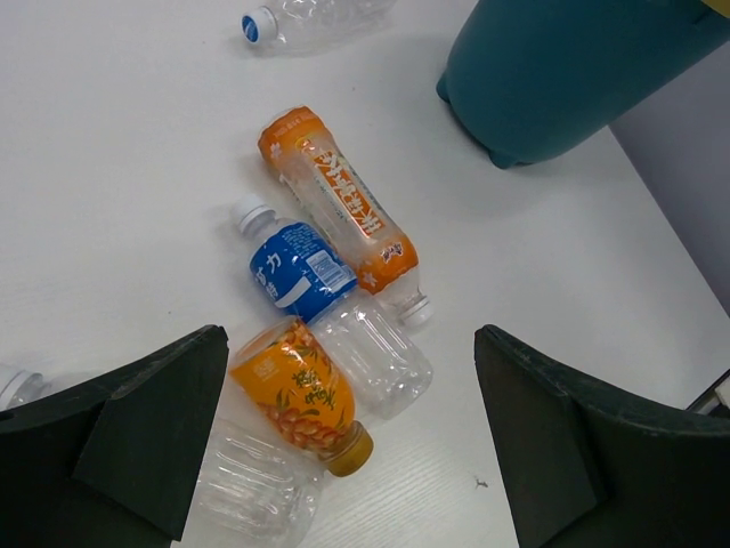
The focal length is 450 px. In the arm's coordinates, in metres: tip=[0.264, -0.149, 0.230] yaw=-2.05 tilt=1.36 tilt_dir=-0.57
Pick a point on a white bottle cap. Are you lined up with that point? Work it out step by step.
White bottle cap: pixel (259, 25)
Going straight down, the gripper lands at: (244, 421)
Error right in the picture ~ -0.038 m (measured parallel to the ground, though from here the point appears right of the landing spot)
Error up in the picture ~ 0.376 m
Picture right, in the arm's axes = (cos(yaw), sin(yaw)) = (cos(-2.05), sin(-2.05)) = (-0.461, -0.887)
Picture up, in the arm's axes = (-sin(yaw), cos(yaw)) = (0.887, -0.461)
Move = error right * picture right + error up * picture up = -0.038 * (-0.461, -0.887) + 0.376 * (0.887, -0.461) = (0.351, -0.140) m
Goal = tip + move = (0.264, -0.149) + (0.351, -0.140) = (0.615, -0.289) m
Length of the move = sqrt(0.351**2 + (-0.140)**2) = 0.378 m
Lined up (within 0.02 m)? 0.378 >= 0.02, so no
